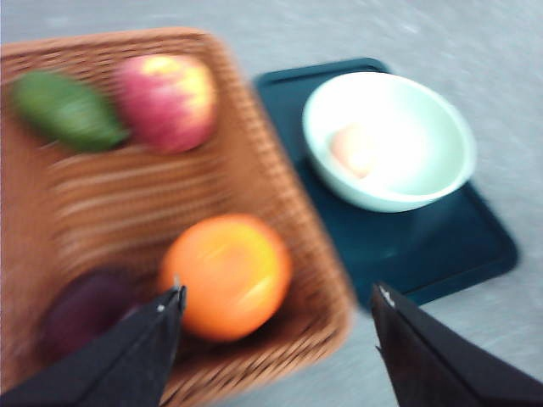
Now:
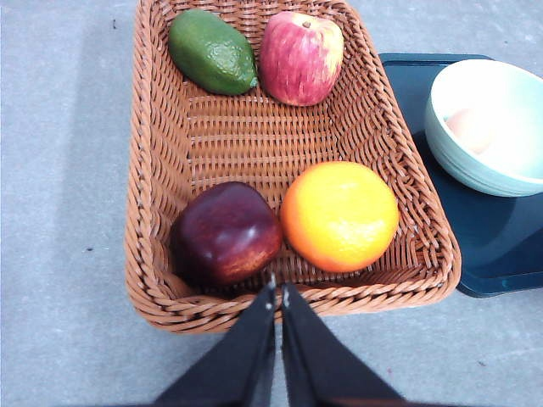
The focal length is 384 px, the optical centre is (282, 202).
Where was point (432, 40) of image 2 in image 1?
[314, 48]
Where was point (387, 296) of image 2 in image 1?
[278, 362]
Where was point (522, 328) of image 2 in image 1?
hidden
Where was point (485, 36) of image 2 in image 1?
[367, 35]
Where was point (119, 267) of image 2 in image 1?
out of view
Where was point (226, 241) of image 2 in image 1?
hidden
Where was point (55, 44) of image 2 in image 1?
out of view
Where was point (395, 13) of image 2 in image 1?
[274, 24]
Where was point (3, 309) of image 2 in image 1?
out of view
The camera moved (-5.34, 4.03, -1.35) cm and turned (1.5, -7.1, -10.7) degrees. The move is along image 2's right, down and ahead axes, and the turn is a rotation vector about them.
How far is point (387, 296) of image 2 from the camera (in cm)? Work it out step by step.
Same point in image 1: (278, 362)
Lens distortion: small
With the camera's turn undone = (278, 362) rotated by (-1.5, 7.1, 10.7) degrees = (295, 375)
Disparity in x = 295 - 387 = -92 px
Pixels from centre = 295 - 282 = 13 px
Depth = (focal length * move right - pixels from centre * move ahead) / disparity = (384 * (-5.34) - 13 * (-1.35)) / (-92) = (-2050.56 - (-17.55)) / (-92) = -2033.01 / (-92) = 22.1 cm
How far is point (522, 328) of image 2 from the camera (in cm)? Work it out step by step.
Same point in image 1: hidden, so can't triangulate
Depth by eye ~ 29.0 cm
